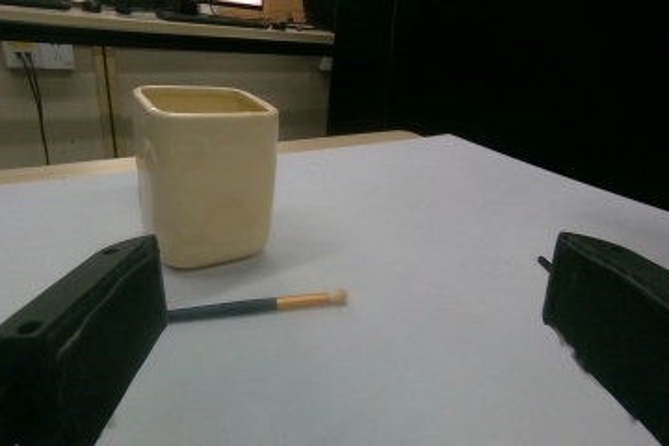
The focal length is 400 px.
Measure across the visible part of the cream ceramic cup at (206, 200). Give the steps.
Physical size ~ 13.2 cm
Edges: (206, 88), (206, 264)
Apparent size = 264 - 88 = 176 px
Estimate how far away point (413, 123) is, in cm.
149.6
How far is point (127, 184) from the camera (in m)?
0.39
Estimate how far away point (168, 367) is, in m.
0.21
